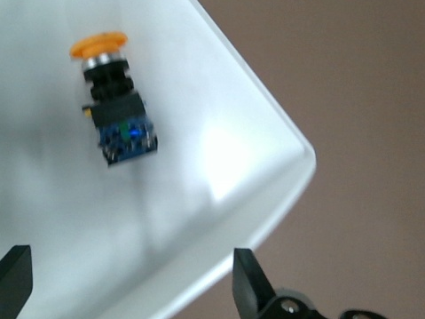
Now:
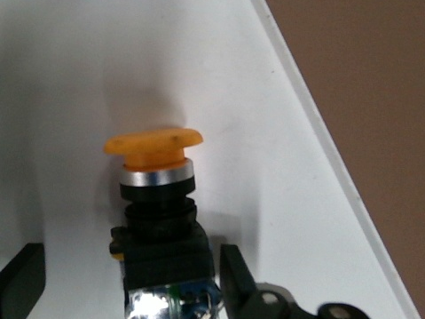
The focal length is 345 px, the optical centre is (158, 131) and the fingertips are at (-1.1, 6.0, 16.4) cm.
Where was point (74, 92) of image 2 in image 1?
[51, 28]
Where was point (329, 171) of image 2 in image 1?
[224, 49]
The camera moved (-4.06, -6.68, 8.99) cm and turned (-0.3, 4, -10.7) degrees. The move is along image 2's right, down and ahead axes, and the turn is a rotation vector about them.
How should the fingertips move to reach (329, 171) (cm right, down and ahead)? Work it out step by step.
Match in image 1: (224, 49)
Lens distortion: small
Without the rotation = (224, 49) rotated by (0.3, -4, 10.7) degrees = (214, 59)
Parallax in x = 214 - 329 = -115 px
Pixels from centre = 214 - 158 = 56 px
Depth = (focal length * move right - pixels from centre * move ahead) / parallax = (345 * (-4.06) - 56 * 8.99) / (-115) = (-1400.7 - 503.44) / (-115) = -1904.14 / (-115) = 16.6 cm
Right of the camera = (x - centre x) * depth / focal length = (329 - 158) * 16.6 / 345 = 8.2 cm
Down from the camera = (y - centre y) * depth / focal length = (171 - 131) * 16.6 / 345 = 1.9 cm
From the fingertips = (right, down, depth) - fingertips = (8.2, 1.9, 16.6) - (-1.1, 6.0, 16.4) = (9.3, -4.1, 0.2) cm
Would the fingertips close on that exact spot? no
